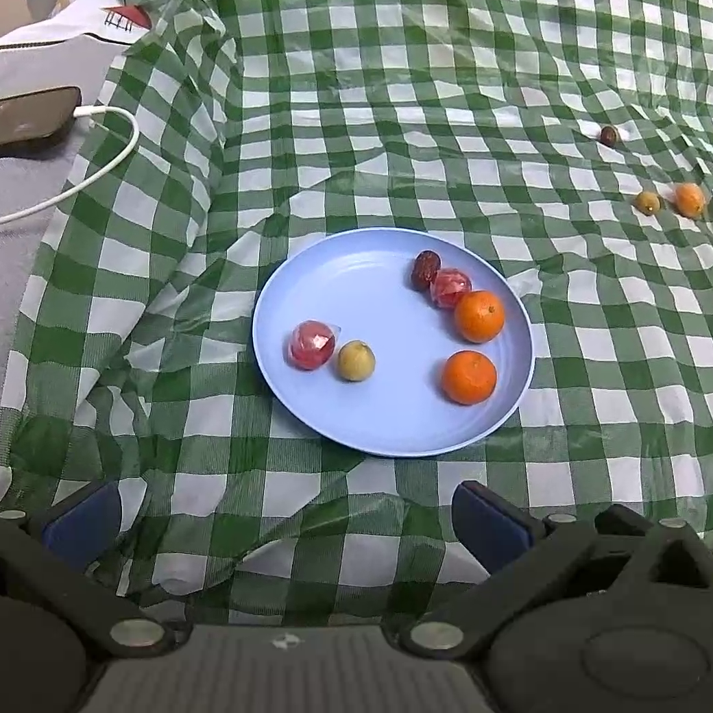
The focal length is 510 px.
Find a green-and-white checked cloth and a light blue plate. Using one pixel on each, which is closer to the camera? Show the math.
Green-and-white checked cloth: pixel (333, 65), depth: about 57.3 cm
Light blue plate: pixel (348, 282), depth: about 39.4 cm
Comparison: 39.4 < 57.3
Answer: light blue plate
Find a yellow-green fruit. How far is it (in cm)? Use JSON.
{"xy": [356, 356], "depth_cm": 33.3}
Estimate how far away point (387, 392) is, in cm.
33.9
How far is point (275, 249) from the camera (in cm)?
42.5
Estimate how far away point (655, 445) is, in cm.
29.3
